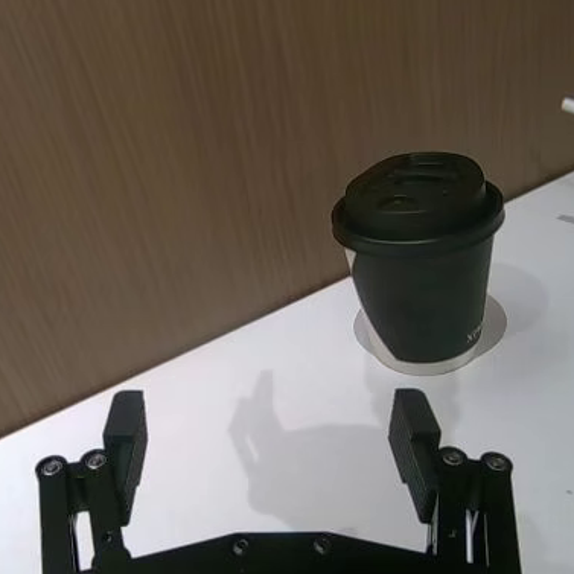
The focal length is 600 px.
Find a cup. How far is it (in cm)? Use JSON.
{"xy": [419, 261], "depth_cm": 29.4}
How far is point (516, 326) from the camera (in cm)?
36.6
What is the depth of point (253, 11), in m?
0.354
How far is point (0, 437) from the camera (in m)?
0.385
